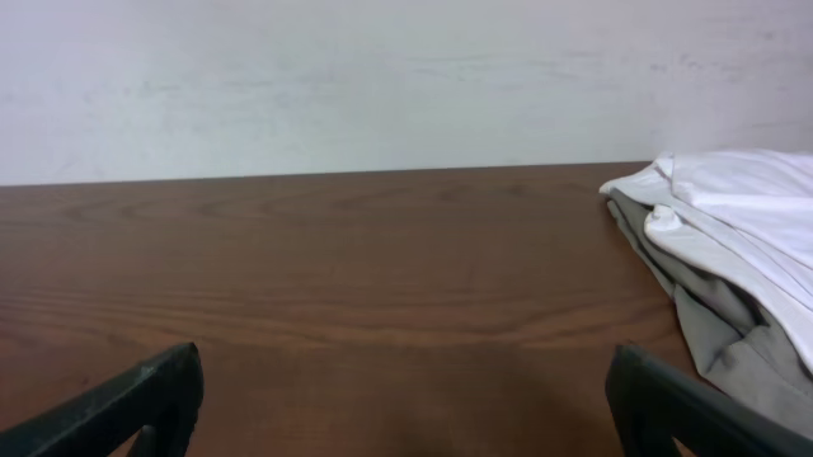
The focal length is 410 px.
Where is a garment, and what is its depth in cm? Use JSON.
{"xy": [743, 353], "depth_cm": 25.8}
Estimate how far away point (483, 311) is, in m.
0.35
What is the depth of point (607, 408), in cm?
26.5
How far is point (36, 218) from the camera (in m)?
0.57
